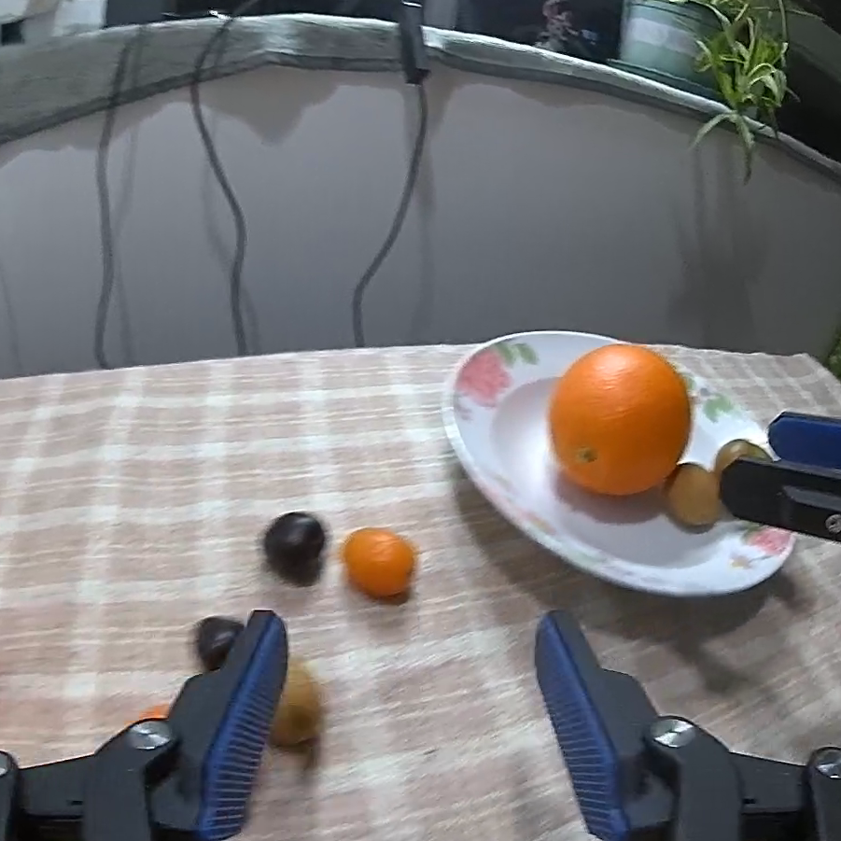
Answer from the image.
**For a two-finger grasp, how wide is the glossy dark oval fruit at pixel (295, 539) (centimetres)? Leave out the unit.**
2.2

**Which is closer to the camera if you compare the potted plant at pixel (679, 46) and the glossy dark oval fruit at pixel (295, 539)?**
glossy dark oval fruit

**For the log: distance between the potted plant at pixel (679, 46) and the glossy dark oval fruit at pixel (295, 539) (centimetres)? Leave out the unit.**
60.4

